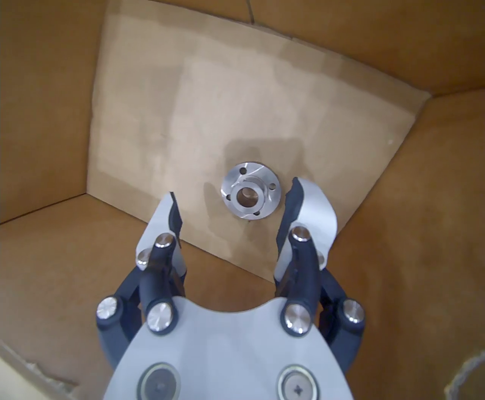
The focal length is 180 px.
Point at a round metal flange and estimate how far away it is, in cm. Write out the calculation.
Pixel: (250, 194)
Endpoints: (230, 170), (272, 212)
Size in pixels = sqrt((272 - 230)**2 + (212 - 170)**2) = 59 px
Actual size ~ 5.5 cm
Distance = focal length * actual size / size in pixels = 180 * 5.5 / 59 = 16.8 cm
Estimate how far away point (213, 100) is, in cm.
15.8
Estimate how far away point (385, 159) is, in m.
0.144
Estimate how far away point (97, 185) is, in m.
0.219
